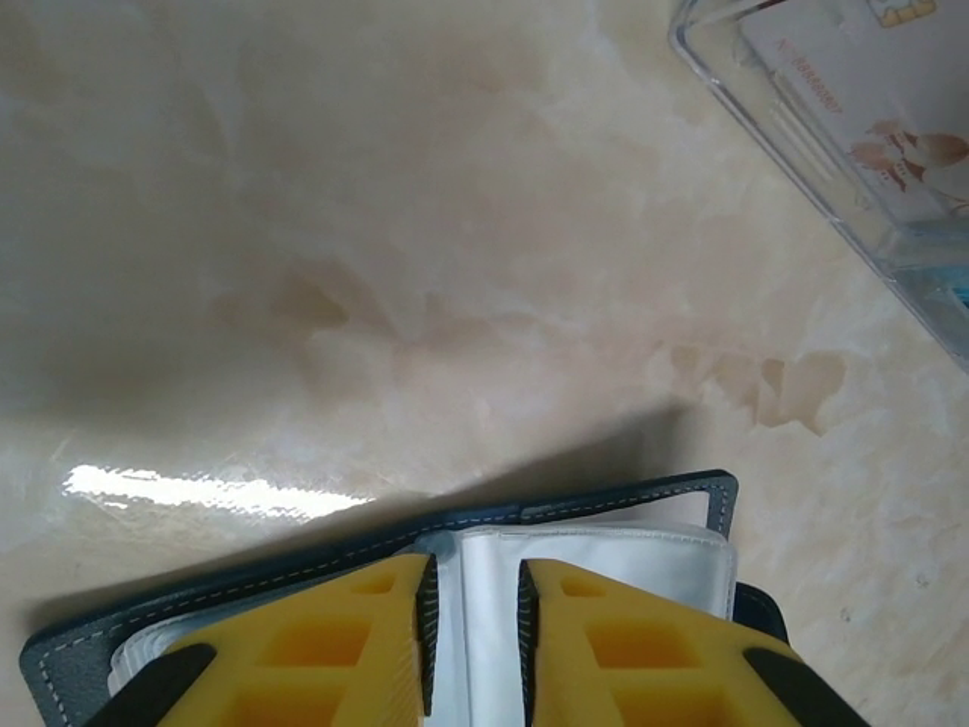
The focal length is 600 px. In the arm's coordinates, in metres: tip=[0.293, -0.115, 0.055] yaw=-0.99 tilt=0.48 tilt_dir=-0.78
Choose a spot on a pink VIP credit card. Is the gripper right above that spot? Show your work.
Pink VIP credit card: pixel (875, 68)
Where the gripper would land: (390, 463)
Gap right in the image ≈ 0.120 m
Gap up in the image ≈ 0.083 m
Image right, in the arm's axes = (cos(yaw), sin(yaw)) = (cos(-0.99), sin(-0.99)) = (0.549, -0.836)
Image up, in the arm's axes = (-sin(yaw), cos(yaw)) = (0.836, 0.549)
Move = gap right · image right + gap up · image up = 0.120 · (0.549, -0.836) + 0.083 · (0.836, 0.549) = (0.135, -0.055) m
Goal = tip + move = (0.293, -0.115) + (0.135, -0.055) = (0.428, -0.170) m
Length of the move = √(0.135² + (-0.055)²) = 0.146 m
Lined up (within 0.02 m)? 0.146 ≥ 0.02, so no
